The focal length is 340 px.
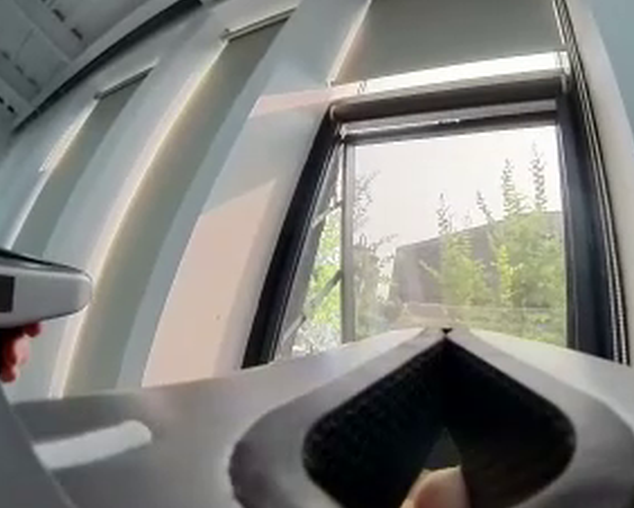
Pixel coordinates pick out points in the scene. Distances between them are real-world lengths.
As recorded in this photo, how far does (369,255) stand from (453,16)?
0.82m

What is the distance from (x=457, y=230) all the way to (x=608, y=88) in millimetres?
570

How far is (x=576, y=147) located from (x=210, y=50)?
5.791 ft

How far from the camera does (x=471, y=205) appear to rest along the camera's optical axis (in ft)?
2.86

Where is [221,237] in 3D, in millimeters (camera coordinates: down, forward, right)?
(-32, 761, -201)

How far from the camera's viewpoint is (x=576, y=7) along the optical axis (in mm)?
494

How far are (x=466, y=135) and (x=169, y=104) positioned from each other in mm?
1346

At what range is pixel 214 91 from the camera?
1470 mm

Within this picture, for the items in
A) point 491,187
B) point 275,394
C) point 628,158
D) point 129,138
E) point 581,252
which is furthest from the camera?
point 129,138

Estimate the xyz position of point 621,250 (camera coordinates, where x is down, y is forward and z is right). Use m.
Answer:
(0.023, 0.410, 0.477)

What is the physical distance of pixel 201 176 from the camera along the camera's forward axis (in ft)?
2.52

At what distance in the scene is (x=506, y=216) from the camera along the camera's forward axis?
81.2 cm

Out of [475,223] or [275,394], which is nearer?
[275,394]

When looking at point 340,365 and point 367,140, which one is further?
point 367,140

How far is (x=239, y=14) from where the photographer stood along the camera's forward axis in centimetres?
154.0

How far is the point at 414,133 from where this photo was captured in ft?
3.08

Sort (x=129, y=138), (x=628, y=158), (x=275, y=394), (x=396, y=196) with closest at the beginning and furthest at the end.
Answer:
(x=275, y=394)
(x=628, y=158)
(x=396, y=196)
(x=129, y=138)

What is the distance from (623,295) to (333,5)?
1179 mm

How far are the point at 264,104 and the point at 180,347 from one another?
0.56m

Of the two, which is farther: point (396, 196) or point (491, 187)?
point (396, 196)

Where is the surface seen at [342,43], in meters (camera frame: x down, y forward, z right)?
(-0.711, 1.045, 0.048)

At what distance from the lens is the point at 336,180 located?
106.3 centimetres

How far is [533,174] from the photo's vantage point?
29.91 inches
